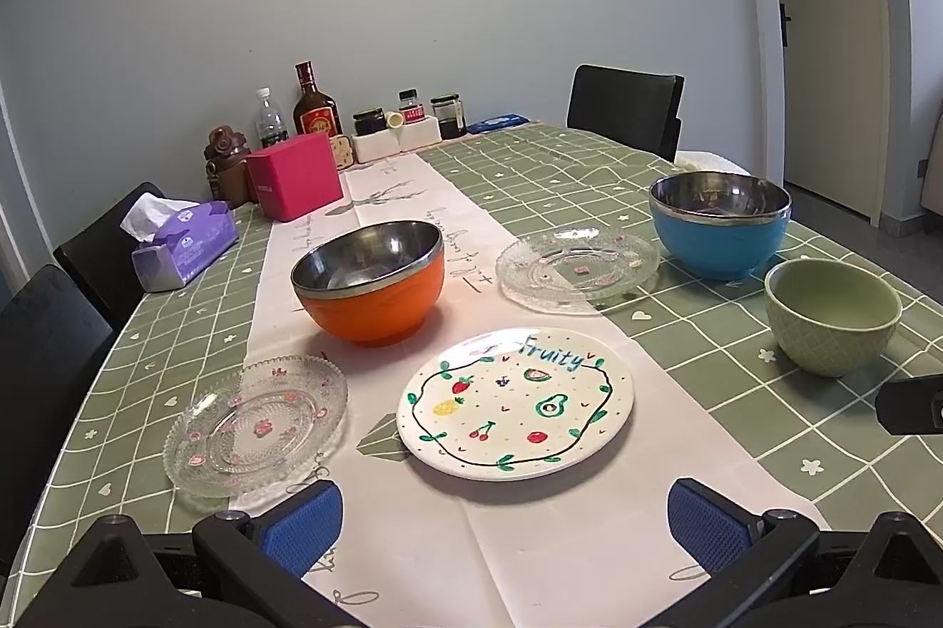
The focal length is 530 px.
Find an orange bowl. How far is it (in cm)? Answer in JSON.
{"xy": [371, 287], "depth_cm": 36.7}
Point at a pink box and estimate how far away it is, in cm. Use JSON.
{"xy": [296, 174], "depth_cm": 77.0}
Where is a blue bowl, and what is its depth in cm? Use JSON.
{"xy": [720, 232], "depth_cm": 38.2}
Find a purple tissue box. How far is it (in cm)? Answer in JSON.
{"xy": [182, 242], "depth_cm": 63.7}
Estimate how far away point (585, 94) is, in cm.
100.6
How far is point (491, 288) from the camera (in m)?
0.48
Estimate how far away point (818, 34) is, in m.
1.95
